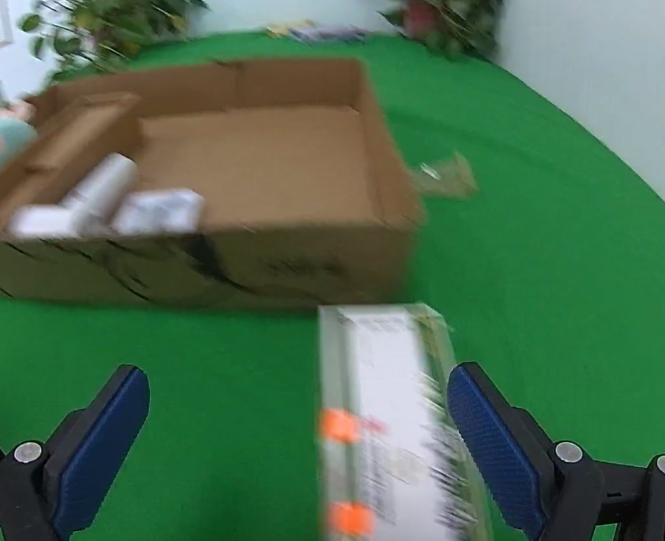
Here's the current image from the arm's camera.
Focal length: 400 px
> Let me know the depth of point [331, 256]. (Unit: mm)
236 mm.
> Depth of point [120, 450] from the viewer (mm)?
81 mm.
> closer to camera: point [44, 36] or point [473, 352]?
Point [473, 352].
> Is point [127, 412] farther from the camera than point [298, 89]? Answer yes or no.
No.
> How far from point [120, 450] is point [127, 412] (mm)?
10 mm.
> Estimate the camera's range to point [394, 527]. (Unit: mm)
125 mm.
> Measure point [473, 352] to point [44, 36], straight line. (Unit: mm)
1399 mm.
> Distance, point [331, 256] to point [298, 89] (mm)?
390 mm.
